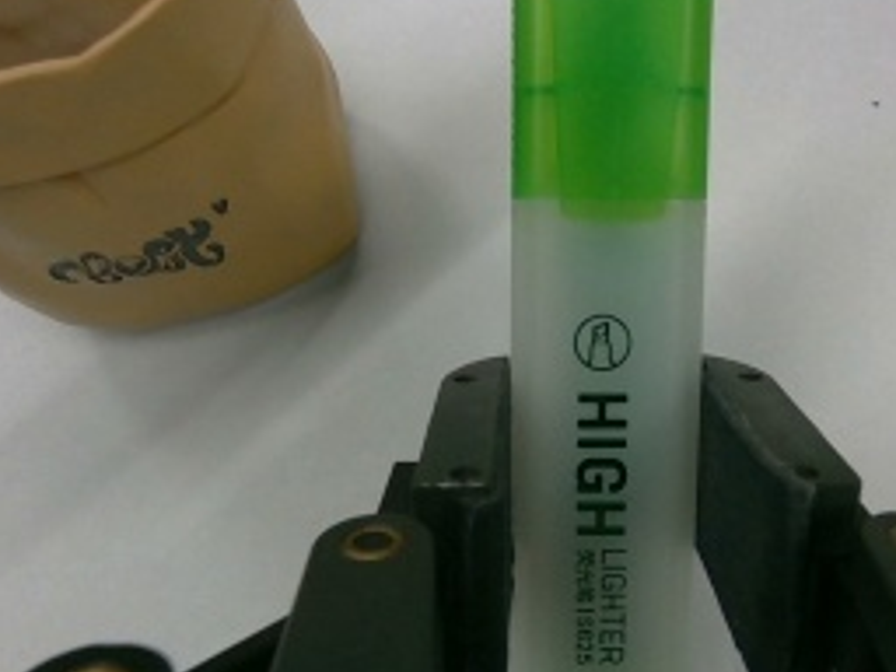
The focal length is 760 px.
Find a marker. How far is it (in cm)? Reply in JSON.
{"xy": [614, 5], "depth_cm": 7.6}
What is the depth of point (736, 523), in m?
0.08
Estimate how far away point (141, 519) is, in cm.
16.2
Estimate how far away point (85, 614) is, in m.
0.16
